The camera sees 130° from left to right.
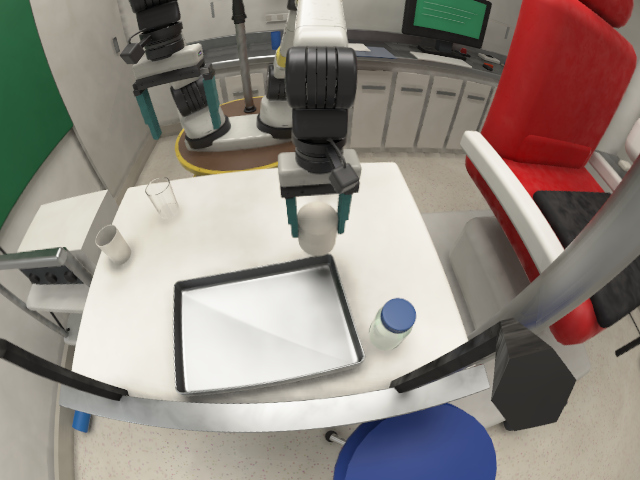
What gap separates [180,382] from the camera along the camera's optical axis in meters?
0.400

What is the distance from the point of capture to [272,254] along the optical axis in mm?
588

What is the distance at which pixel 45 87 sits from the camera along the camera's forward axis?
92.2 cm

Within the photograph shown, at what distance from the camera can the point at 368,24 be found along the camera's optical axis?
201.4 cm

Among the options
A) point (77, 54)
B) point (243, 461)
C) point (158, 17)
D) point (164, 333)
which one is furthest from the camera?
point (77, 54)

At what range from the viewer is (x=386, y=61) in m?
1.683

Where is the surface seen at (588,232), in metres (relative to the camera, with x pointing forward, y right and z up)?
(0.325, 0.454, 0.013)

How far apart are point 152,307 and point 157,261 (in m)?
0.116

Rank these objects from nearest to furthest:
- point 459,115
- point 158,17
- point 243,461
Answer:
point 158,17 → point 243,461 → point 459,115

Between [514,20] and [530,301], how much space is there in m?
3.239

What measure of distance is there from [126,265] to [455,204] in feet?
7.018

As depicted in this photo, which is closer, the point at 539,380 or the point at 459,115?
the point at 539,380

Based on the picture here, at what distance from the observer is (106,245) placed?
0.496 metres

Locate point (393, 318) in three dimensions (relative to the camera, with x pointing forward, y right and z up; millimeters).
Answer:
(400, 109, -117)

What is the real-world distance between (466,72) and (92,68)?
9.454ft

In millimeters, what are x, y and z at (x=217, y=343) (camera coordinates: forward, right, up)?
(461, -184, -186)

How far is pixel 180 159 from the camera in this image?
87.2 cm

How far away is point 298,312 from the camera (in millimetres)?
504

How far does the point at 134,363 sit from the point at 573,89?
152.9cm

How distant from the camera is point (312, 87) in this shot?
0.836ft

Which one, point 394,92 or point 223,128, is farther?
point 394,92

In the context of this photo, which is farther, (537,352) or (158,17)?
(158,17)

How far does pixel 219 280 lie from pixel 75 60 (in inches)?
81.43
